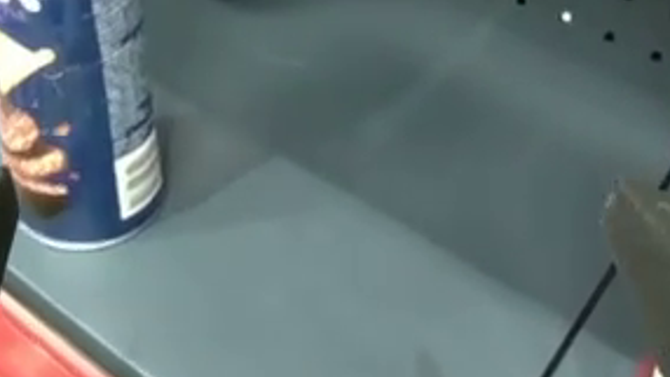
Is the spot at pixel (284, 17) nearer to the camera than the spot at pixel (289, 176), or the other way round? the spot at pixel (289, 176)
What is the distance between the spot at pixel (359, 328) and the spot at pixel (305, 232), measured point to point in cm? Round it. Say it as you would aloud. five centimetres
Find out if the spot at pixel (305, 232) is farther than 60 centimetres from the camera no
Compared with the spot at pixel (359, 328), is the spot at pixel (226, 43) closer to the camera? no
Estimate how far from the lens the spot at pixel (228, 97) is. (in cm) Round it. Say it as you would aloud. thirty-eight centimetres
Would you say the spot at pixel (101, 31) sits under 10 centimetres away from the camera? no
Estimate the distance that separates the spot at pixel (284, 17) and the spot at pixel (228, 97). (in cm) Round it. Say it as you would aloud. seven centimetres
